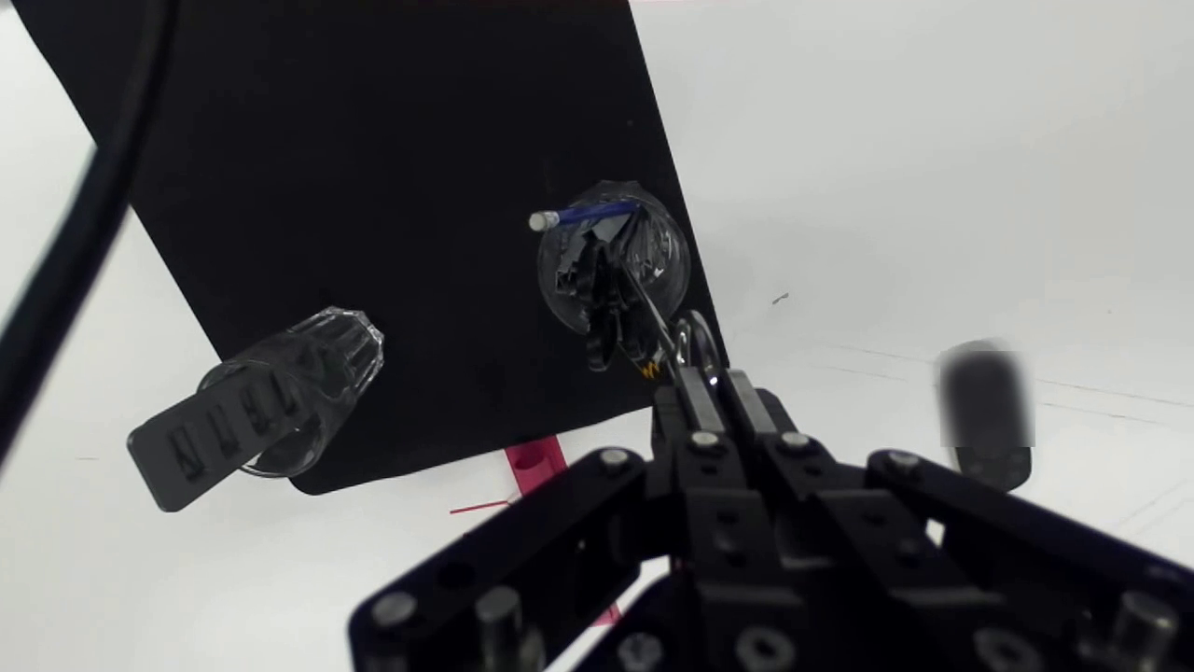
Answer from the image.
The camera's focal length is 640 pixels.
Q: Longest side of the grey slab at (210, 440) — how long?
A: 84 millimeters
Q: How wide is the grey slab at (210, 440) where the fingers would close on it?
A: 50 millimeters
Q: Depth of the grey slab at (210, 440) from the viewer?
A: 360 millimeters
